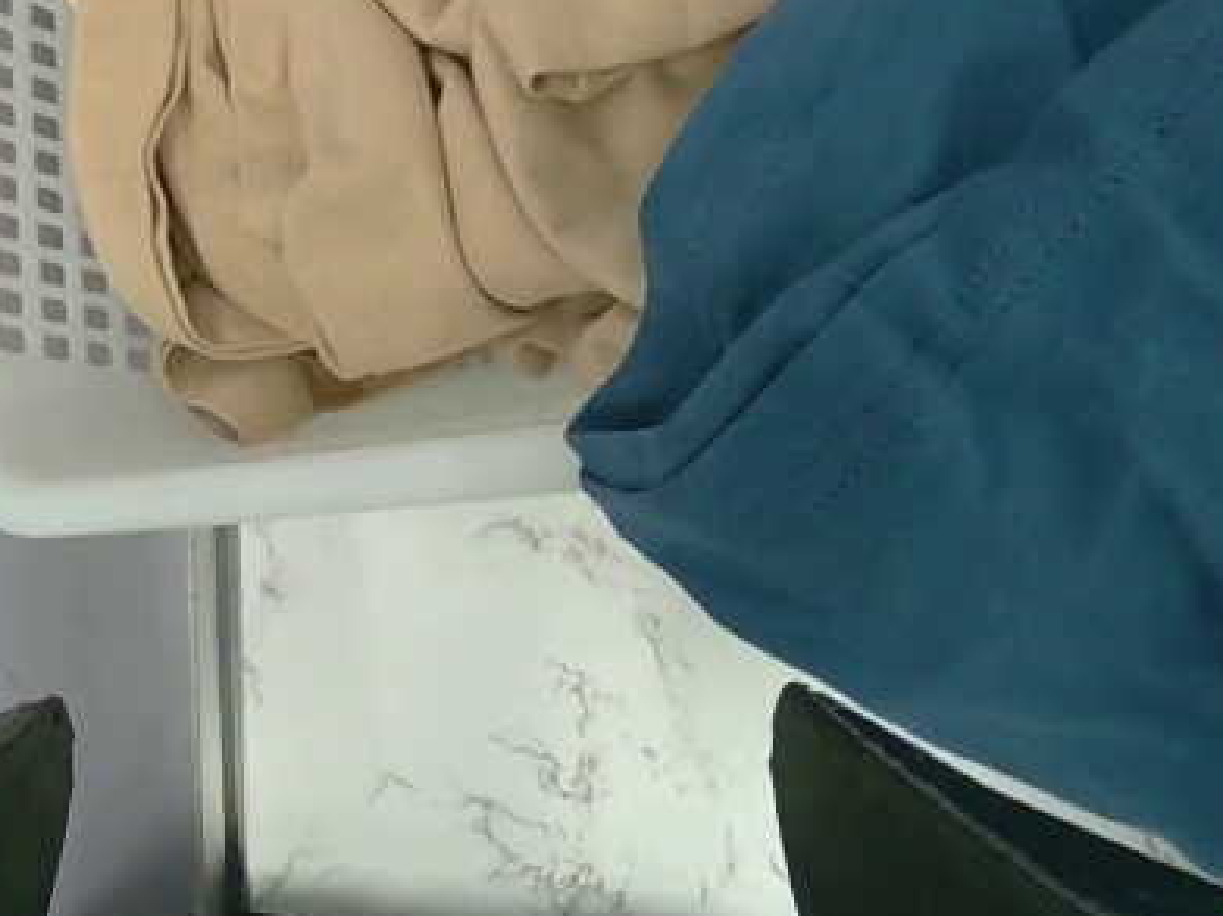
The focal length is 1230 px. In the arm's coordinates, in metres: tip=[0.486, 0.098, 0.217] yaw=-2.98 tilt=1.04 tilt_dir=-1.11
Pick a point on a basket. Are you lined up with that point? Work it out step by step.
Basket: at (351, 95)
Where the gripper would land if lowered vertically: (761, 692)
Error right in the image: about -0.074 m
Error up in the image: about 0.144 m
Image right, in the arm's axes = (cos(yaw), sin(yaw)) = (cos(-2.98), sin(-2.98)) = (-0.987, -0.161)
Image up, in the arm's axes = (-sin(yaw), cos(yaw)) = (0.161, -0.987)
Move = error right * image right + error up * image up = -0.074 * (-0.987, -0.161) + 0.144 * (0.161, -0.987) = (0.096, -0.130) m
New position = tip + move = (0.486, 0.098) + (0.096, -0.130) = (0.582, -0.032) m
Length of the move = sqrt(0.096^2 + (-0.130)^2) = 0.162 m
Lined up (within 0.02 m)? 0.162 >= 0.02, so no
